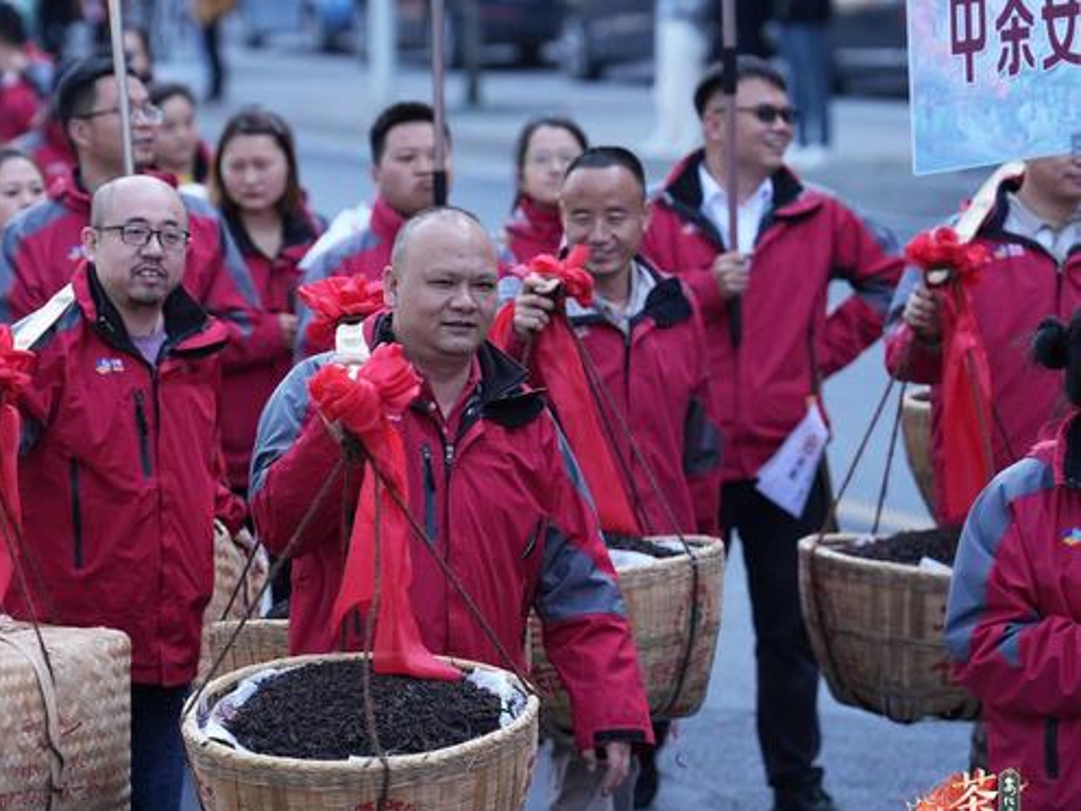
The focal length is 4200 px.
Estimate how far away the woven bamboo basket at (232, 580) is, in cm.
1139.4
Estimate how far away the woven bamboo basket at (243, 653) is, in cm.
1097.5
